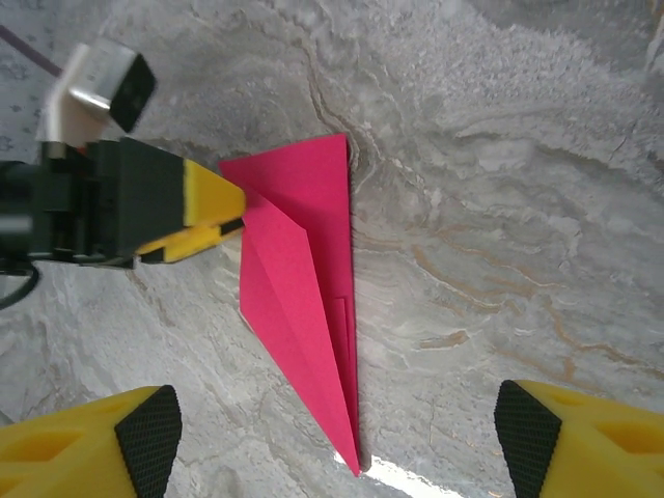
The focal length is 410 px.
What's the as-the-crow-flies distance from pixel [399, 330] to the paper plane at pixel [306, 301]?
5.6 cm
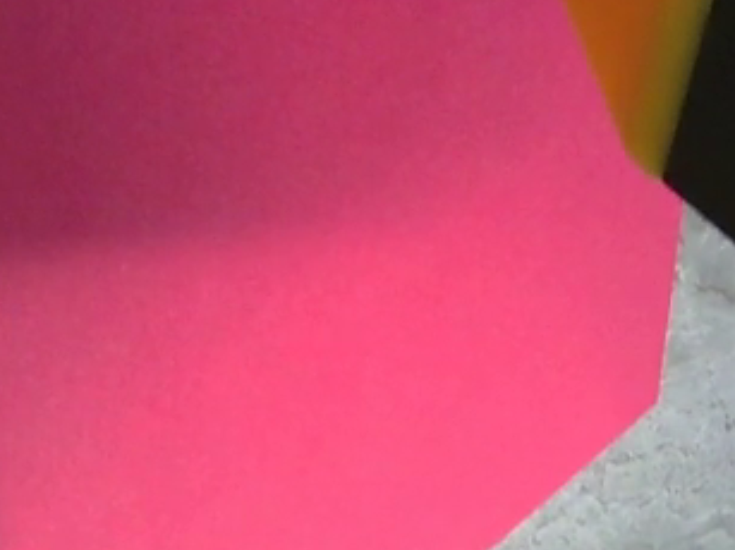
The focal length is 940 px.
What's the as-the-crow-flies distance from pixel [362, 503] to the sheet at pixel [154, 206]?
7.0 cm
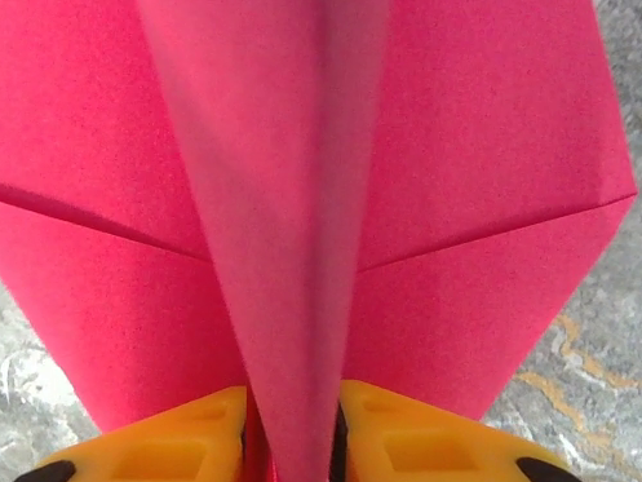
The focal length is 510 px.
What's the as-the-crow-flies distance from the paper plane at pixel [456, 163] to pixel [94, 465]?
6.7 cm
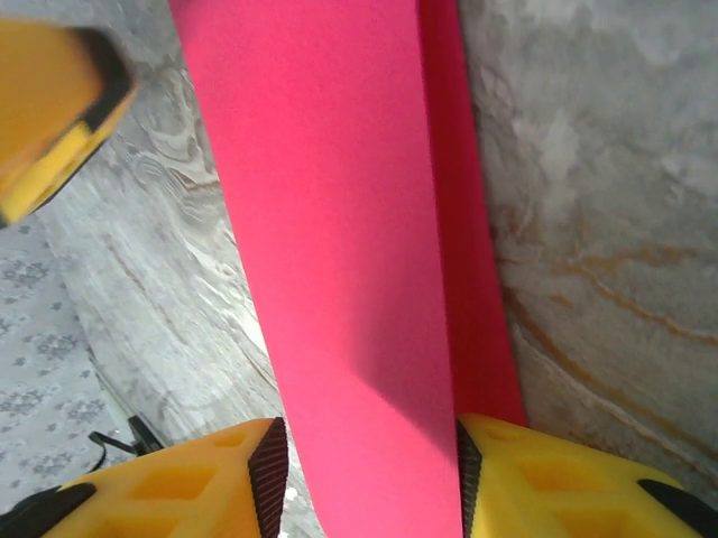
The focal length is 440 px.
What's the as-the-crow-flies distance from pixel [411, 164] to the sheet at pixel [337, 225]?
2.8 cm
